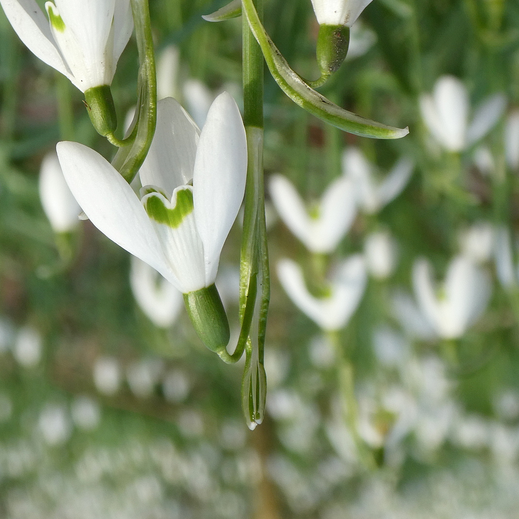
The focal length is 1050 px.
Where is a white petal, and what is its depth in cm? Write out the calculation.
Position in the image: (218, 179)
Endpoints: (208, 281), (227, 94)
Apparent size = √((227 − 208)² + (281 − 94)²) = 188 px
Physical size ≈ 2.0 cm
Depth = focal length × physical size ÷ apparent size = 1050 × 2.0 ÷ 188 = 11.2 cm
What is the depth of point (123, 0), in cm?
12.4
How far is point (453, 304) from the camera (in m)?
0.270
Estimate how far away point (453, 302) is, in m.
0.270
